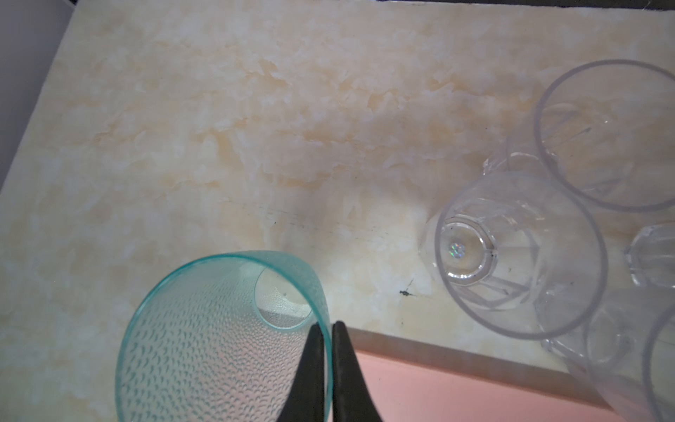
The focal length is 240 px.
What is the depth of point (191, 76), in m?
0.299
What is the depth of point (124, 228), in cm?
27.7
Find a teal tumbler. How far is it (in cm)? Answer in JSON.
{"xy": [193, 377], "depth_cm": 10.7}
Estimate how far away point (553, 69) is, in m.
0.228
